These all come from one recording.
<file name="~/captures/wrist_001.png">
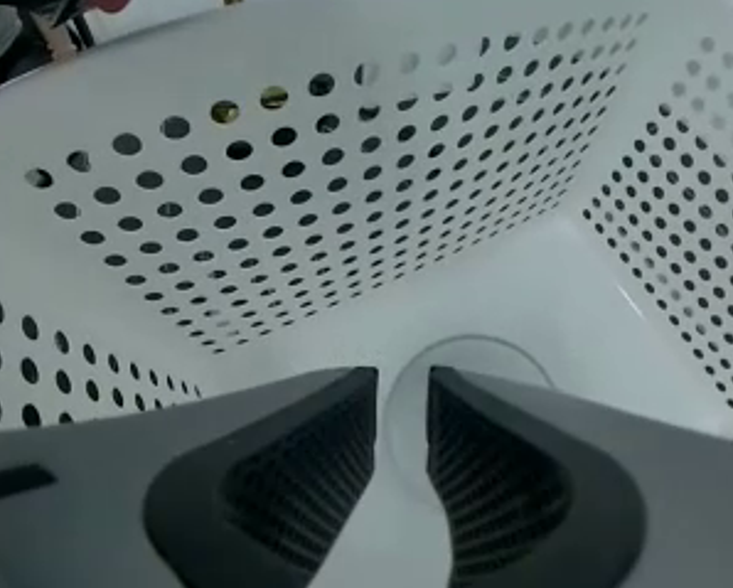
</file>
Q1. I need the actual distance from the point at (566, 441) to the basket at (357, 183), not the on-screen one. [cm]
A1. 12.2

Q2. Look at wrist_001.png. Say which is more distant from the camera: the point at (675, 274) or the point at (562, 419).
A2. point at (675, 274)

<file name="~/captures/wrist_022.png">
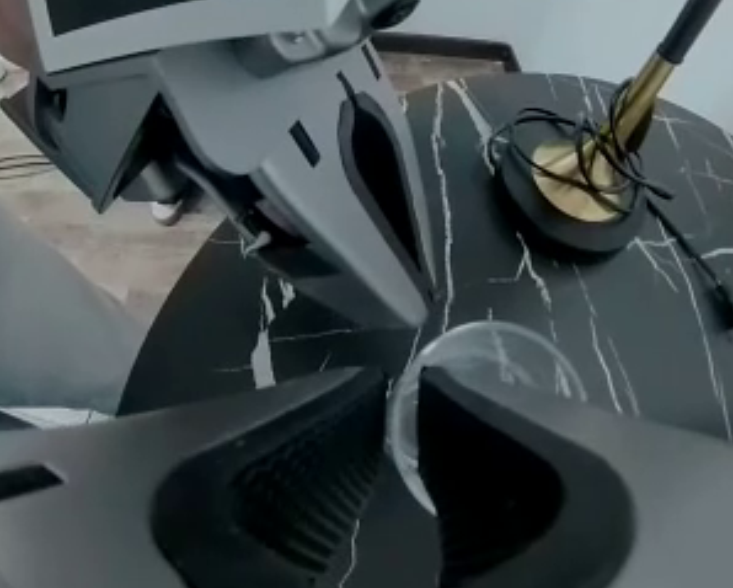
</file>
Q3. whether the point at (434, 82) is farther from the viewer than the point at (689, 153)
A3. yes

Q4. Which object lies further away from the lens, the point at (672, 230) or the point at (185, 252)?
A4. point at (185, 252)

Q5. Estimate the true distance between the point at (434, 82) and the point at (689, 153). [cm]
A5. 125.2

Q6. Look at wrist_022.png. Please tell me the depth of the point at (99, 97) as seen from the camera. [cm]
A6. 7.4

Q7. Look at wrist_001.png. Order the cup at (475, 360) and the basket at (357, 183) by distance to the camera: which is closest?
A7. basket

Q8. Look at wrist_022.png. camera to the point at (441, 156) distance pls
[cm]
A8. 29.5

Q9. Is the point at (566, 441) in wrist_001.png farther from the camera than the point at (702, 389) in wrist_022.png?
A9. no

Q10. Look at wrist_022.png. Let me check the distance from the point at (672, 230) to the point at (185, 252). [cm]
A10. 111.3

